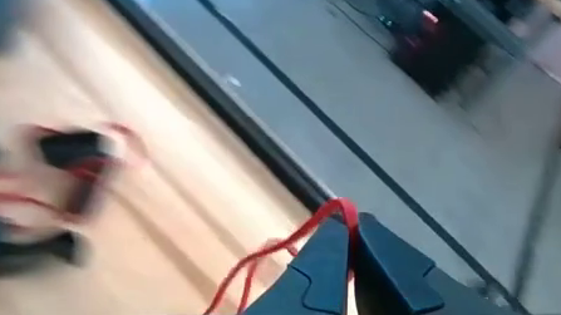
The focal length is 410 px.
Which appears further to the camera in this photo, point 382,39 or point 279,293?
point 382,39

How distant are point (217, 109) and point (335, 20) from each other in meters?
2.526

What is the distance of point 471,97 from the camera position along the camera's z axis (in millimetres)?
2945

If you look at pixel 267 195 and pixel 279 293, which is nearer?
pixel 279 293

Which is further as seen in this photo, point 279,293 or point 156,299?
point 156,299

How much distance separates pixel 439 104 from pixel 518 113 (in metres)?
1.021

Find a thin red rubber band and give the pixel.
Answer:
(299,235)

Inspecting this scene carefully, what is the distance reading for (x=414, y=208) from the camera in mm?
1875

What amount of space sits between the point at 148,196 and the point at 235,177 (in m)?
0.083

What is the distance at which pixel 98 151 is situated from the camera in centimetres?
31.9

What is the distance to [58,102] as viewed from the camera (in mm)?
362

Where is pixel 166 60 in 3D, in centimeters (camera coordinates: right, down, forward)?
(-12.2, -10.4, 45.0)

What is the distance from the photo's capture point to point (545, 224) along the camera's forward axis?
7.610 ft

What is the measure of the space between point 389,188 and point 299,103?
23.63 inches

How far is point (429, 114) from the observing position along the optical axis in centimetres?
251.9

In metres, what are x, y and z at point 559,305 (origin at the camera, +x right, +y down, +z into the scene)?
(1.381, 0.736, 1.890)

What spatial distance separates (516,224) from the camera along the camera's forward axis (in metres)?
2.182

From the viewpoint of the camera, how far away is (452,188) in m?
2.114
